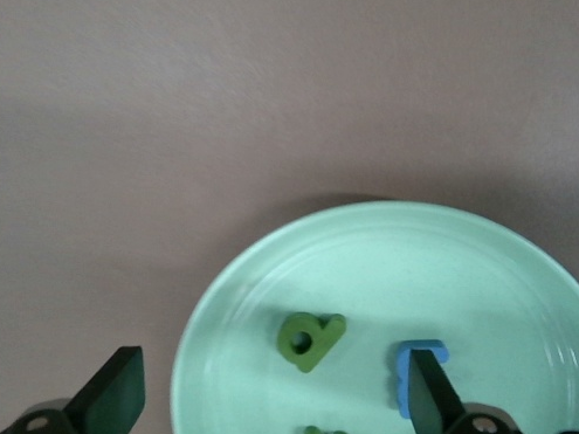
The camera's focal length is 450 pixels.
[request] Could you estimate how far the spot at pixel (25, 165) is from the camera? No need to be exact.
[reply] 23 cm.
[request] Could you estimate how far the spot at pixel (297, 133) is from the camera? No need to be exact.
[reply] 21 cm.
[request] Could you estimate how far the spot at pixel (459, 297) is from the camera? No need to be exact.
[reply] 21 cm.
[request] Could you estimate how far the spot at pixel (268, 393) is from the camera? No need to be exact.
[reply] 23 cm.
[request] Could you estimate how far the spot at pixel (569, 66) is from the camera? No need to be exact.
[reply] 19 cm.
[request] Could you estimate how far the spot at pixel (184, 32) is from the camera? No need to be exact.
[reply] 21 cm.
